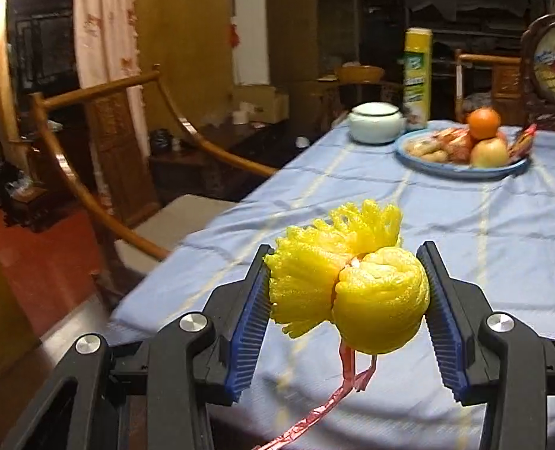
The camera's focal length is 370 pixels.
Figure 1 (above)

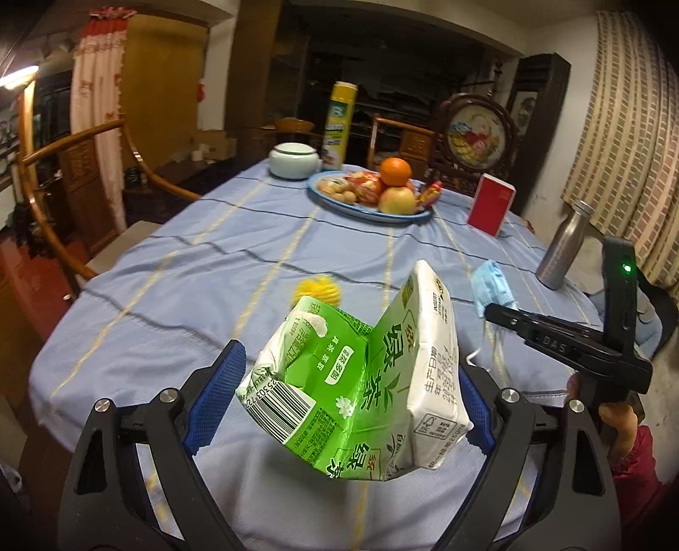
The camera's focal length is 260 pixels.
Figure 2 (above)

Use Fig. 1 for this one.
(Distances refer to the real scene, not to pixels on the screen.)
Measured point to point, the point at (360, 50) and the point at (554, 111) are 11.5 ft apart.
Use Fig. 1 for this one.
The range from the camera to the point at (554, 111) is 2.2 ft.
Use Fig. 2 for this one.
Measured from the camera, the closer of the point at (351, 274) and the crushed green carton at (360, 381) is the crushed green carton at (360, 381).
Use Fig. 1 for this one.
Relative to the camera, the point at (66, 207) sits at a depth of 9.8 ft.
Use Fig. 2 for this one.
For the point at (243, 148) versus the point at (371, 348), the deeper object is the point at (243, 148).
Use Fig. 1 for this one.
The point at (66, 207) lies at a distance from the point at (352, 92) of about 8.9 ft.
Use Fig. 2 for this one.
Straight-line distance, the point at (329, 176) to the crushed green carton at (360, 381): 2.1 ft.
